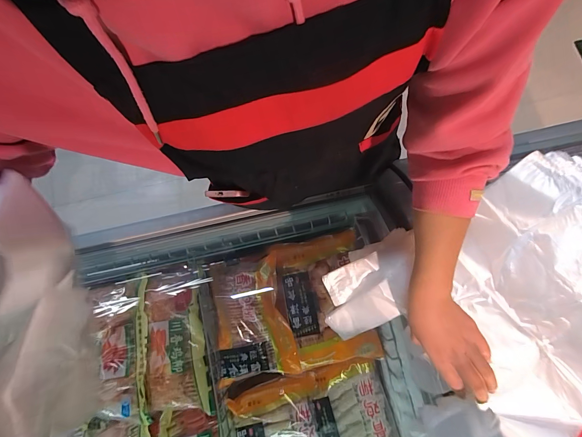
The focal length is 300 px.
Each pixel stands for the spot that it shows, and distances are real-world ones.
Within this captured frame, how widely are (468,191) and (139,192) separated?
1.73 meters

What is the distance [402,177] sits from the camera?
25.35 inches

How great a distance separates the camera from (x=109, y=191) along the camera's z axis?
162.3cm

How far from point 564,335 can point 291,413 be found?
0.59m

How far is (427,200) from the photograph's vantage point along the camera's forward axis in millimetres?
363

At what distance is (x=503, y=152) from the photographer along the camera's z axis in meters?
0.32

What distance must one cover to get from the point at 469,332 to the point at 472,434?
0.571ft

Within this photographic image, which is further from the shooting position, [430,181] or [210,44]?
[430,181]

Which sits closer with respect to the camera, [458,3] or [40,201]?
[458,3]

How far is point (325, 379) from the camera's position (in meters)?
0.79

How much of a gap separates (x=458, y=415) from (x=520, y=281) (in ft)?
0.72

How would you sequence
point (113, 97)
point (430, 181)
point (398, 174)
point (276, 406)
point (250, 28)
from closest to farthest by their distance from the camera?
point (250, 28), point (113, 97), point (430, 181), point (398, 174), point (276, 406)

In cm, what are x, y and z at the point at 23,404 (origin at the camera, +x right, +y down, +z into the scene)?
(-18.9, 13.1, 22.0)

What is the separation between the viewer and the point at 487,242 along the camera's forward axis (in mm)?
462

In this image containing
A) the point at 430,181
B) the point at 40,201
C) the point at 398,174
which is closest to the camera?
the point at 40,201

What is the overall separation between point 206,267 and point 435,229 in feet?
2.05

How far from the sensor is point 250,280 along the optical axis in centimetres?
77.9

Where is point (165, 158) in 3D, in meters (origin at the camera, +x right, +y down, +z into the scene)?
(-0.138, -0.066, 0.333)

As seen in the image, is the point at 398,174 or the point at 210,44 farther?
the point at 398,174

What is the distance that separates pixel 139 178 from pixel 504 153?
1.78 metres

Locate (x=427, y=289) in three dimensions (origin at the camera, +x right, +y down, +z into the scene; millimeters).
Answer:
(175, 90, 385)

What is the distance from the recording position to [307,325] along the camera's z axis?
75.1 centimetres

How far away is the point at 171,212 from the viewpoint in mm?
1762
